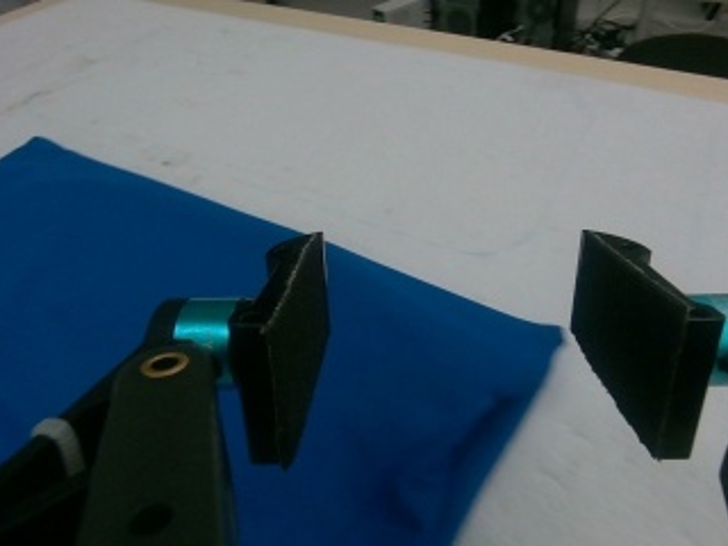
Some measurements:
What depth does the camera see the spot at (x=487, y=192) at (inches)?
around 10.6 inches
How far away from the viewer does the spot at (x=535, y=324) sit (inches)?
around 8.0 inches
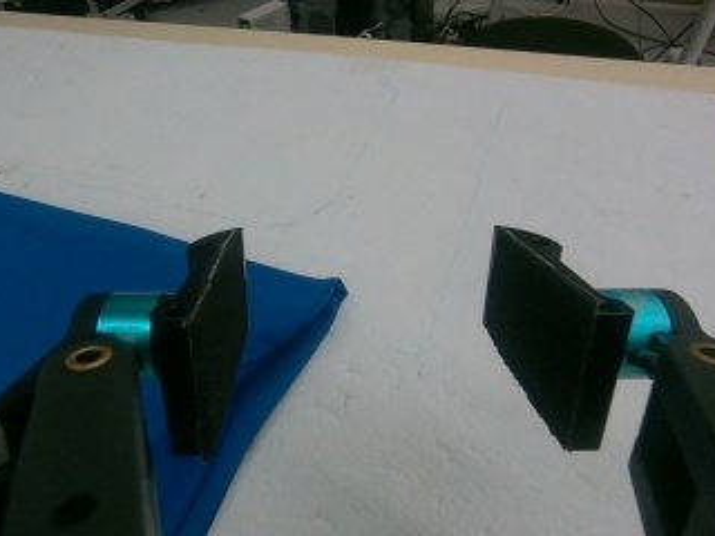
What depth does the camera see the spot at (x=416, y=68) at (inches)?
around 14.4 inches
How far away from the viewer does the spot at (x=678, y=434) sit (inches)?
around 2.6 inches
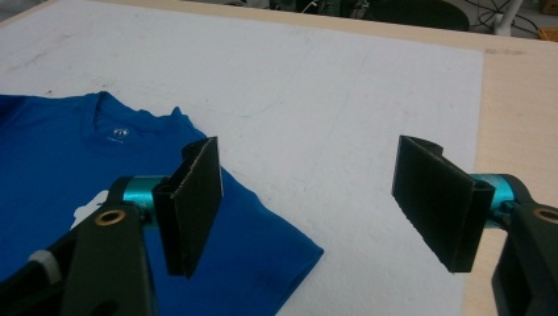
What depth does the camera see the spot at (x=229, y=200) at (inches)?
around 9.0 inches
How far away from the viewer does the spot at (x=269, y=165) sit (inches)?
around 10.1 inches
